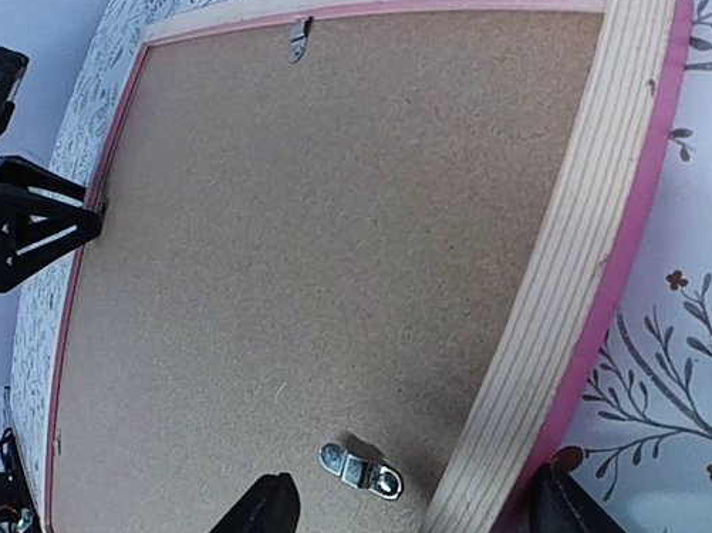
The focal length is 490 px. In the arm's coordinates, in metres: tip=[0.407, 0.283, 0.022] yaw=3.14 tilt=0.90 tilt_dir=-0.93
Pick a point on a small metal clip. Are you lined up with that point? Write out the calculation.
Small metal clip: pixel (381, 479)
Going straight down, the gripper lands at: (429, 490)
Error right in the picture ≈ -0.019 m
Error up in the picture ≈ -0.001 m
Picture right, in the arm's axes = (cos(yaw), sin(yaw)) = (cos(3.14), sin(3.14)) = (-1.000, 0.002)
Picture up, in the arm's axes = (-sin(yaw), cos(yaw)) = (-0.002, -1.000)
Move = error right × picture right + error up × picture up = -0.019 × (-1.000, 0.002) + (-0.001) × (-0.002, -1.000) = (0.019, 0.001) m
Target = tip + move = (0.407, 0.283) + (0.019, 0.001) = (0.426, 0.284) m
Length of the move = √(0.019² + 0.001²) = 0.019 m
Lined up (within 0.02 m)? 0.019 < 0.02, so yes
